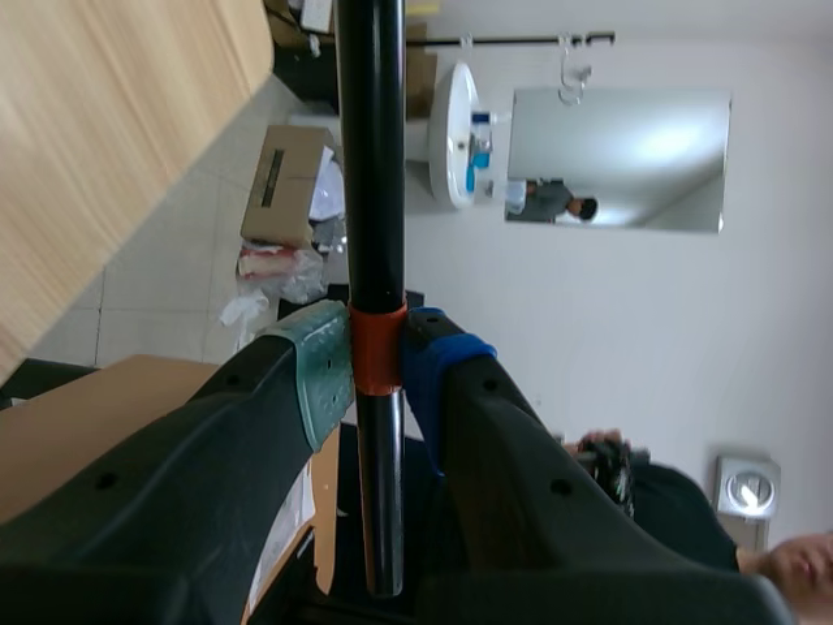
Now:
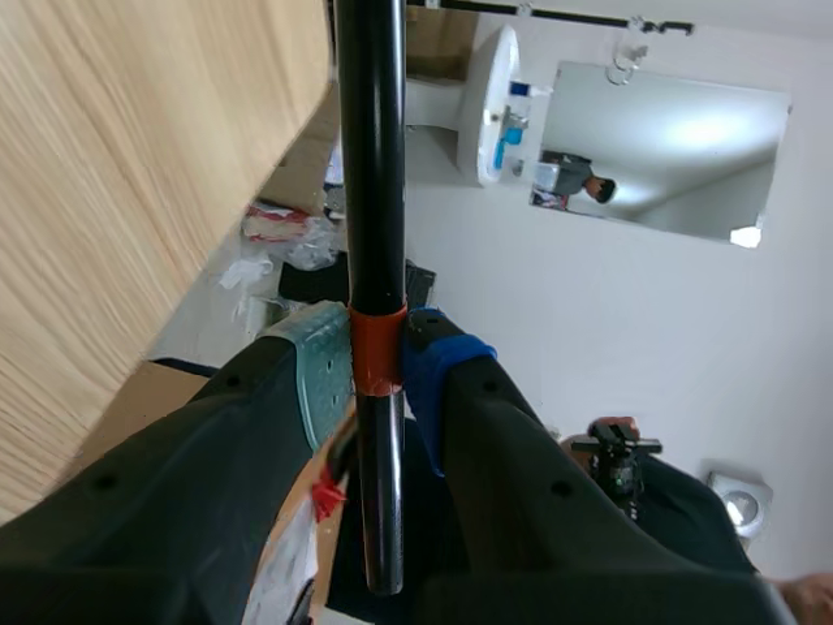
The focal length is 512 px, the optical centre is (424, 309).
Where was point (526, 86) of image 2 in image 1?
[487, 114]
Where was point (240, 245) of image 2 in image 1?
[236, 283]
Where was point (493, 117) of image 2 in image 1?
[460, 145]
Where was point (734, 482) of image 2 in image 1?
[743, 463]
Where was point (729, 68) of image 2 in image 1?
[668, 76]
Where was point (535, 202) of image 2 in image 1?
[509, 218]
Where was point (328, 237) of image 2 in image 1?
[318, 268]
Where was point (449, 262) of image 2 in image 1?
[434, 286]
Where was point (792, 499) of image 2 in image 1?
[802, 474]
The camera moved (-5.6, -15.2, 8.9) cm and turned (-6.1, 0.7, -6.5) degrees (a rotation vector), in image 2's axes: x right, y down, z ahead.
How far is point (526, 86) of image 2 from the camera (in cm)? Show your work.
Match in image 1: (487, 114)
Lens distortion: small
Without the rotation = (487, 114) rotated by (6.1, -0.7, 6.5) degrees = (509, 58)
Shift in y = 58 - 86 = -28 px
Pixels from centre = 58 - 309 = -251 px
Depth = (focal length * move down - pixels from centre * move ahead) / shift = (512 * (-15.2) - (-251) * 8.9) / (-28) = (-7782.4 - (-2233.9)) / (-28) = -5548.5 / (-28) = 198.2 cm
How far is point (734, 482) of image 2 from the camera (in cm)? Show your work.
Match in image 1: (743, 463)
Lens distortion: small
Without the rotation = (743, 463) rotated by (6.1, -0.7, 6.5) degrees = (710, 438)
Shift in y = 438 - 482 = -44 px
Pixels from centre = 438 - 309 = 129 px
Depth = (focal length * move down - pixels from centre * move ahead) / shift = (512 * (-15.2) - 129 * 8.9) / (-44) = (-7782.4 - 1148.1) / (-44) = -8930.5 / (-44) = 203.0 cm
